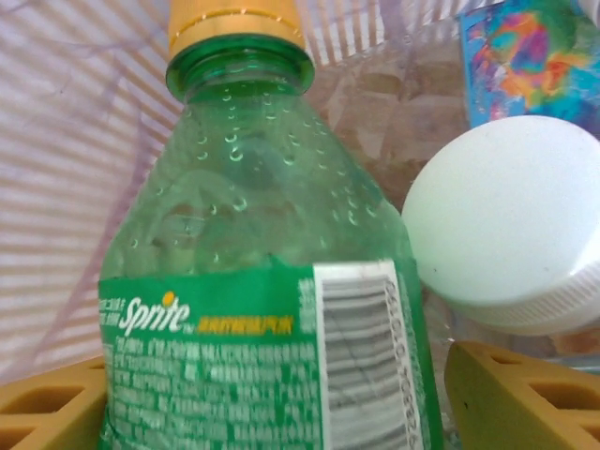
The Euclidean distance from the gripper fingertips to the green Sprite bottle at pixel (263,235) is 4.5 centimetres.
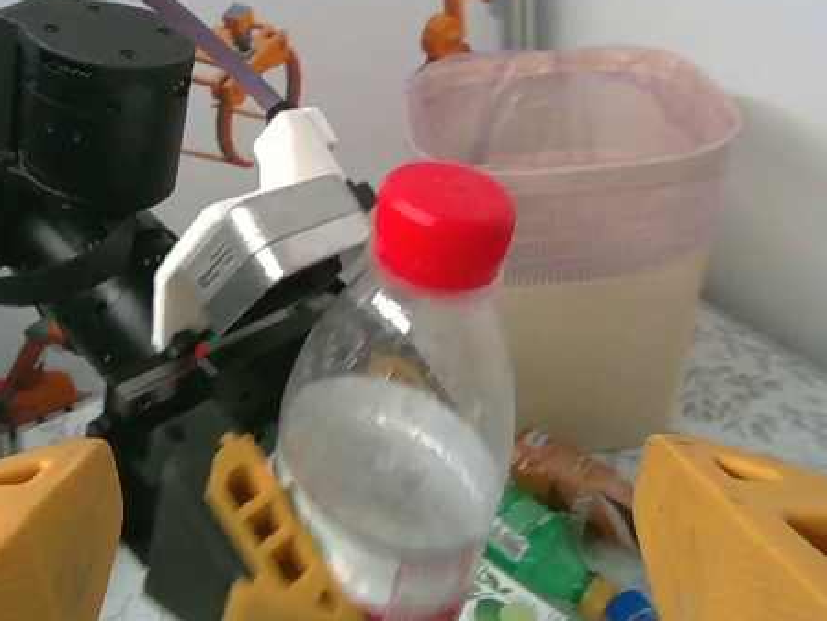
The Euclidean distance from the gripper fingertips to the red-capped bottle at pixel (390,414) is 8.3 centimetres.
